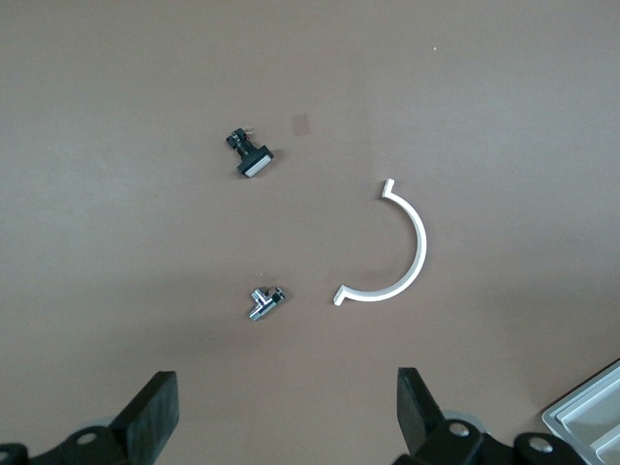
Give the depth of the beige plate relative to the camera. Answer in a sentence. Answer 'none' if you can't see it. none
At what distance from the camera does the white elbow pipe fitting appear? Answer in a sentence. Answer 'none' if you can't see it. none
